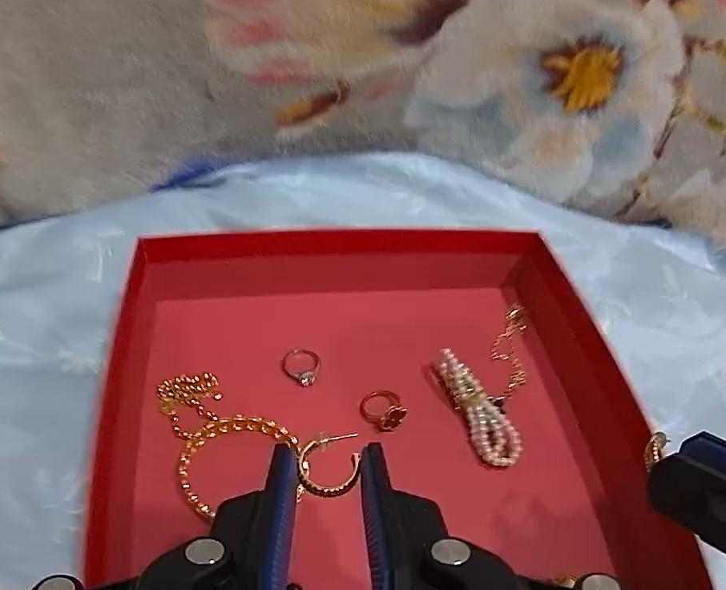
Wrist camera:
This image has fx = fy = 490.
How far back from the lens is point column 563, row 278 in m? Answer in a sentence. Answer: The depth is 0.271 m.
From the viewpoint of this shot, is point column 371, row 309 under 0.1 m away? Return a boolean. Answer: false
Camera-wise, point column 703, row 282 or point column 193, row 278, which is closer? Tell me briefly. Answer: Looks like point column 193, row 278.
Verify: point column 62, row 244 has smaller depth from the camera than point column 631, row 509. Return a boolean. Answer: false
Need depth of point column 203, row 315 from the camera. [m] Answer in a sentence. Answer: It's roughly 0.277 m from the lens.
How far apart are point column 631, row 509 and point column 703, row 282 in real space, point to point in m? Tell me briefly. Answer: Somewhere around 0.247 m.
